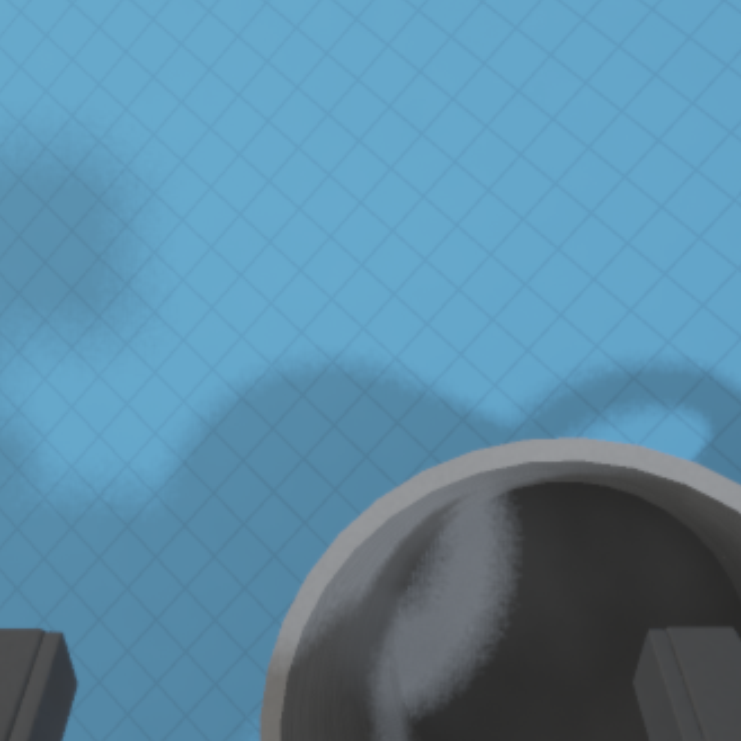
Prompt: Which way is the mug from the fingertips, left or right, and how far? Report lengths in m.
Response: right by 0.037 m

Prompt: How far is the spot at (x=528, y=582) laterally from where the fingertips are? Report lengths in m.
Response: right by 0.039 m

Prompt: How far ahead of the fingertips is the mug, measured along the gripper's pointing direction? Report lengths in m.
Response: 0.059 m

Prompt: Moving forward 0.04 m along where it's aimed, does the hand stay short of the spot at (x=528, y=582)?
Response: yes

